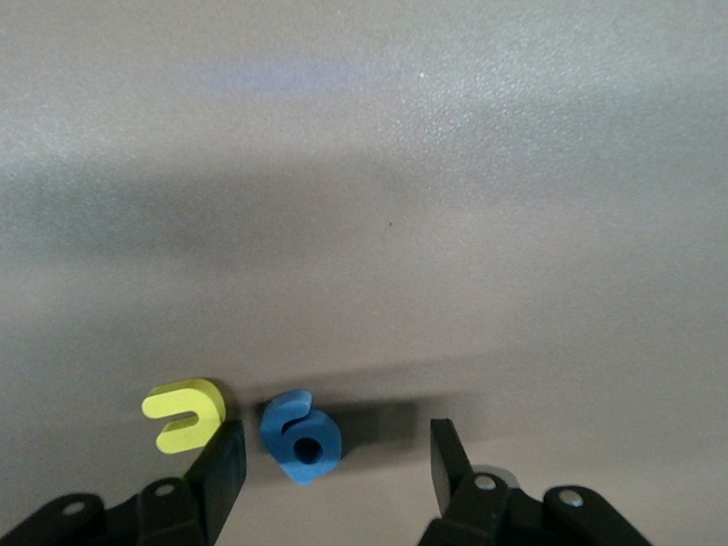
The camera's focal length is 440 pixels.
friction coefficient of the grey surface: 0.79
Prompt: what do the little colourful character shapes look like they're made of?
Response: they look like they're made of foam or plastic.

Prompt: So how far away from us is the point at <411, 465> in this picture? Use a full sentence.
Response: Measured from the camera, the point at <411, 465> is 17.1 cm away.

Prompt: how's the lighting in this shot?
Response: dim and uneven, with soft shadows

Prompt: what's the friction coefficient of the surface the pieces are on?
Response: 0.79

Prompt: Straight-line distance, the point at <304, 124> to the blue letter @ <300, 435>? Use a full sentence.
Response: Taking depth into account, the point at <304, 124> and the blue letter @ <300, 435> are 10.5 cm apart.

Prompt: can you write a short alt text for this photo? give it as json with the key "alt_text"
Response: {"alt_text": "a yellow and a blue character-shaped piece on a plain greyish surface, with black gripper fingers at the bottom edge"}

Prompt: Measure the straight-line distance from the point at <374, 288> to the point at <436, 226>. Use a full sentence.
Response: Measured in 3D, the distance from the point at <374, 288> to the point at <436, 226> is 2.9 cm.

